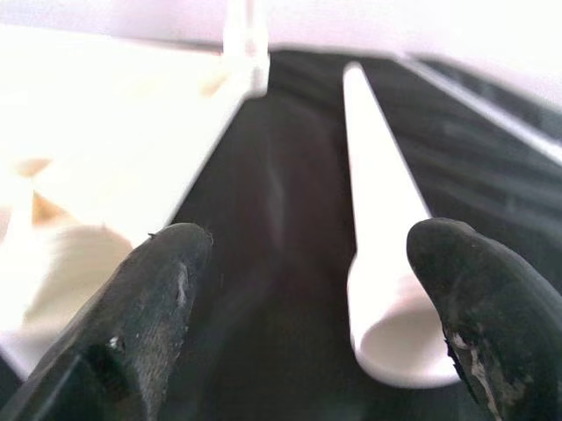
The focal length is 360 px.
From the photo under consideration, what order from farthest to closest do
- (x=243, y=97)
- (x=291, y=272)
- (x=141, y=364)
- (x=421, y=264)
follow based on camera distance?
(x=243, y=97), (x=291, y=272), (x=421, y=264), (x=141, y=364)

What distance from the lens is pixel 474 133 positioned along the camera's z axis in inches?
13.85

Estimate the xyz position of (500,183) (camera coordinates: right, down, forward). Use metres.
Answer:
(0.164, -0.017, 0.263)

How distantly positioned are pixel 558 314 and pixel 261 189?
192mm

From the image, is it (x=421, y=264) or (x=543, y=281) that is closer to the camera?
(x=543, y=281)

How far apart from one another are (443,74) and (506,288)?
0.584 m

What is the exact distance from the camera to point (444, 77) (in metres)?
0.538

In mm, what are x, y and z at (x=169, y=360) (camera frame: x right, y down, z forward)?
(-22, 30, 68)

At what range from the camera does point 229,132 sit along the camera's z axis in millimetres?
310

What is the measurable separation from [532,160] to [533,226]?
0.398 ft

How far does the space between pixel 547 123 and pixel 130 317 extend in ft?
1.585

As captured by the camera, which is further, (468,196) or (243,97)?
(243,97)

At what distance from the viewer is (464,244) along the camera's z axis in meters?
0.079

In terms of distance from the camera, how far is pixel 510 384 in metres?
0.061

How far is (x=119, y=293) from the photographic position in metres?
0.063

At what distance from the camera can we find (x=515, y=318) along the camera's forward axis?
0.062 metres

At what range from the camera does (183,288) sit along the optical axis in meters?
0.076

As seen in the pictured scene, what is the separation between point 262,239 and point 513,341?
0.145m

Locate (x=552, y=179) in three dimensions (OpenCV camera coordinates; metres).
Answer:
(0.211, -0.021, 0.275)

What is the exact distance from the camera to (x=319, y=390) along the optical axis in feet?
0.393

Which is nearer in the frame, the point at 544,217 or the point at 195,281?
the point at 195,281

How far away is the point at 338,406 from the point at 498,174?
242 millimetres

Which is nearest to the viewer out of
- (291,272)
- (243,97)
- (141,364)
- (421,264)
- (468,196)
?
(141,364)
